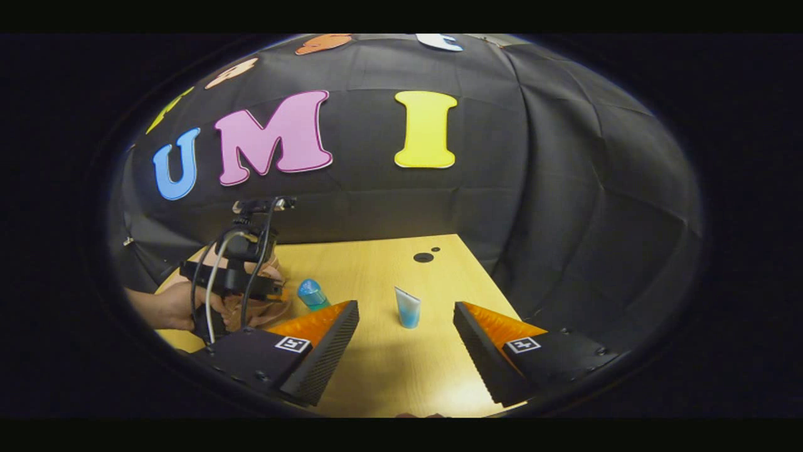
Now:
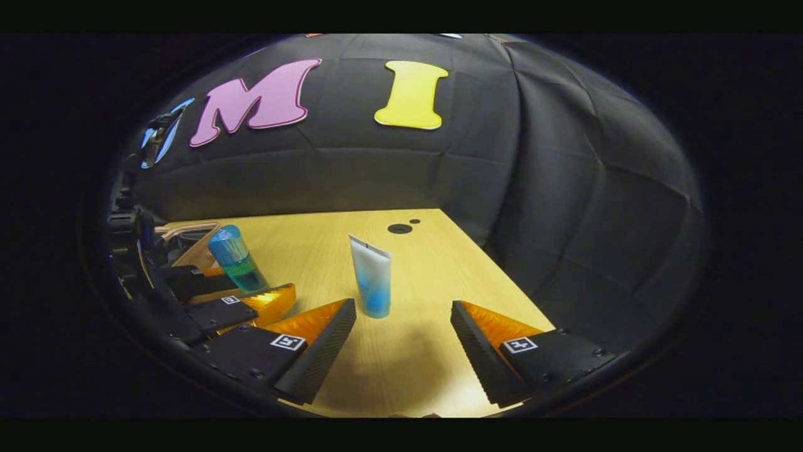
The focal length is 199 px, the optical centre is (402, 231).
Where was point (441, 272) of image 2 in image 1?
[455, 297]
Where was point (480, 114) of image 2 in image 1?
[490, 147]
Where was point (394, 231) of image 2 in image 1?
[418, 260]
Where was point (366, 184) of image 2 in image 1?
[393, 218]
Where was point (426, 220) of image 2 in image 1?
[445, 247]
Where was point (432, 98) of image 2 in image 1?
[445, 133]
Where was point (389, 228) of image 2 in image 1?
[414, 257]
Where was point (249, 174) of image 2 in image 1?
[287, 211]
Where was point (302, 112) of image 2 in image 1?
[328, 156]
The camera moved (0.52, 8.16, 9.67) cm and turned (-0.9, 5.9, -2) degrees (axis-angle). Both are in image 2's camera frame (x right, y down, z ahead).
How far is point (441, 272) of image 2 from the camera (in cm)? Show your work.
Same point in image 1: (455, 297)
Lens distortion: too large to triangulate
Estimated depth ≈ 31.0 cm
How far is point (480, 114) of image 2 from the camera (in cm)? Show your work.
Same point in image 1: (490, 147)
Lens distortion: too large to triangulate
Estimated depth ≈ 43.5 cm
